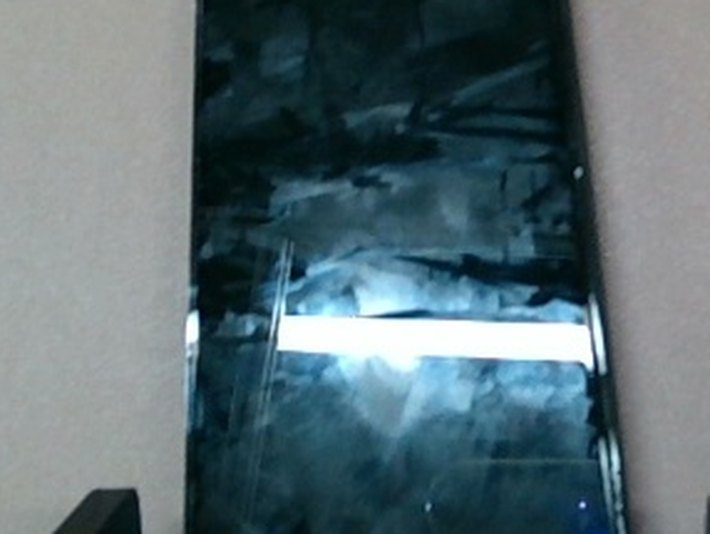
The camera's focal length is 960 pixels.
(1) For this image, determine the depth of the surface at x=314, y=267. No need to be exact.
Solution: 17 cm.
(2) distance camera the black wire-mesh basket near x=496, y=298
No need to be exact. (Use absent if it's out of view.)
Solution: absent
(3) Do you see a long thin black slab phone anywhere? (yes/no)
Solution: Yes.
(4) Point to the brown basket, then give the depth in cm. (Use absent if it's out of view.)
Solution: absent
